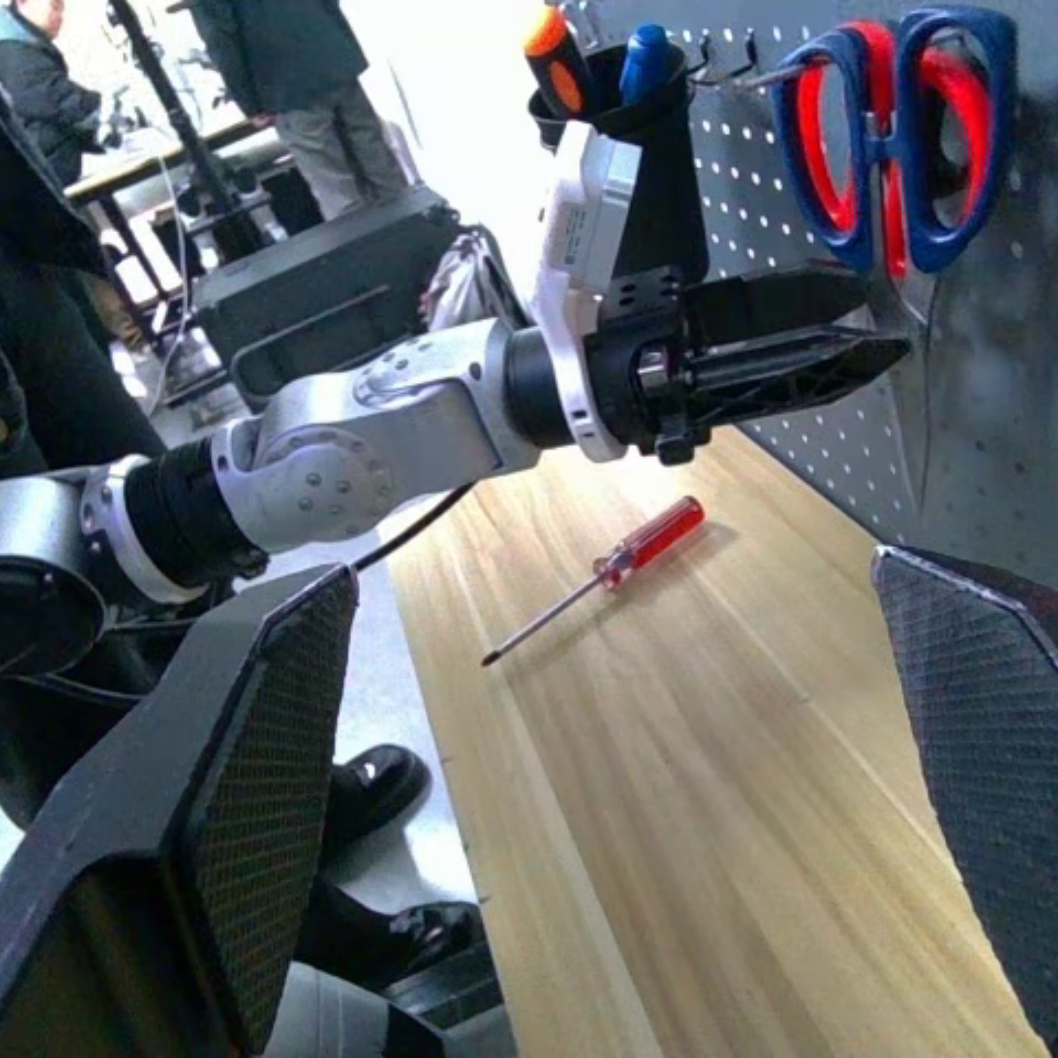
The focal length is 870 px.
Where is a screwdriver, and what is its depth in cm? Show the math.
Position in the image: (633, 552)
Endpoints: (482, 665), (699, 505)
Apparent size = sqrt((699 - 482)**2 + (665 - 505)**2) = 270 px
Physical size ~ 17.5 cm
Distance = focal length * physical size / apparent size = 870 * 17.5 / 270 = 56.4 cm
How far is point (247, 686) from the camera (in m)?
0.072
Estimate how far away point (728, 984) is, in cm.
34.8
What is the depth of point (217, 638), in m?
0.077
